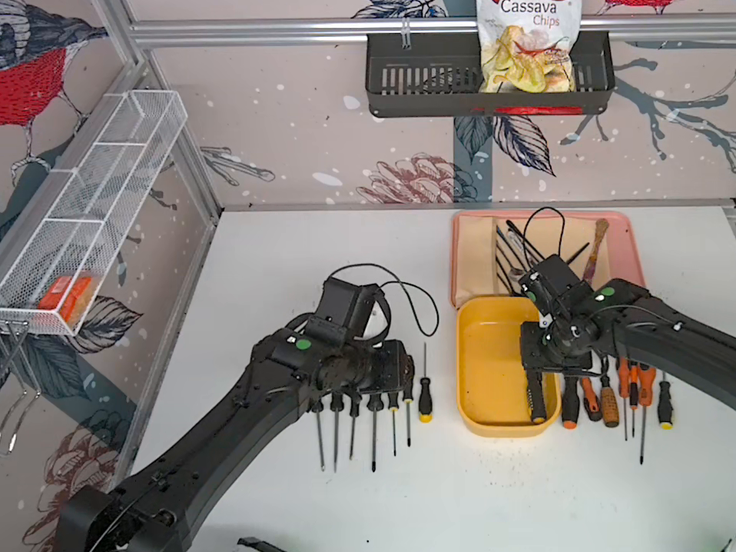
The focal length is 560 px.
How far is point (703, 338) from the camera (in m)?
0.548
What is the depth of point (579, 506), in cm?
83.1
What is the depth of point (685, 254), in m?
1.149
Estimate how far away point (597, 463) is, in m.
0.874
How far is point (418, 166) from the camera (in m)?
1.221
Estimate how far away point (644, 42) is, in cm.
102.1
